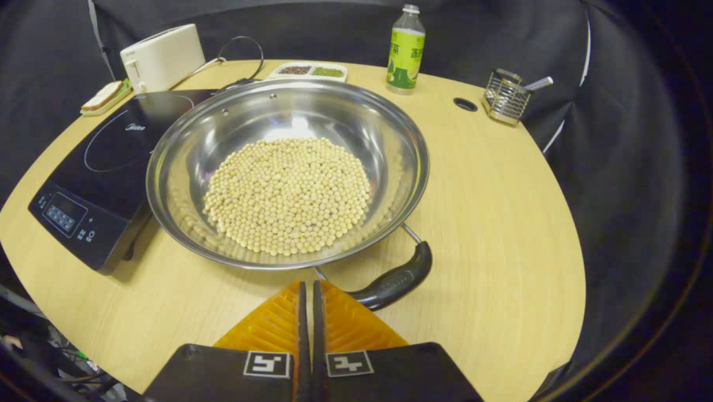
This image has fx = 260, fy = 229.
<question>Tell me how far into the scene point column 448, row 250 sits, measured from the camera. I need it in cm. Answer in JSON.</question>
<answer>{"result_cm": 24.5}</answer>
<question>How much distance separates the camera from point column 498, row 123? I need it in cm. Answer in JSON.</question>
<answer>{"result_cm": 43.0}</answer>
<question>Let me know whether point column 176, row 253 is farther from the camera than 50 centimeters. Answer in JSON.</question>
<answer>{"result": false}</answer>
<question>the depth at point column 229, row 357? I need it in cm. Answer in JSON.</question>
<answer>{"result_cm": 6.2}</answer>
